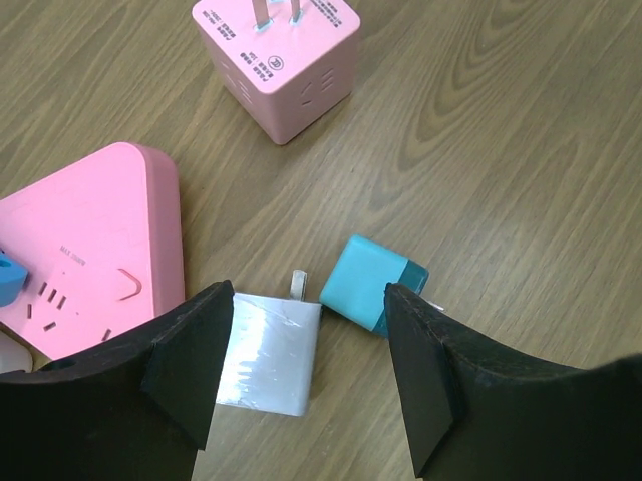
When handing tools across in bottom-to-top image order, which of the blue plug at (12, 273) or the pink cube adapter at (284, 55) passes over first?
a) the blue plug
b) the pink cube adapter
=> a)
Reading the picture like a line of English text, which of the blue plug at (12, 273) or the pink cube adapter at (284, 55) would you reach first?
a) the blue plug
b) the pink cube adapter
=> a)
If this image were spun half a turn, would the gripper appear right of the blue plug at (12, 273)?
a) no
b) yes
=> a)
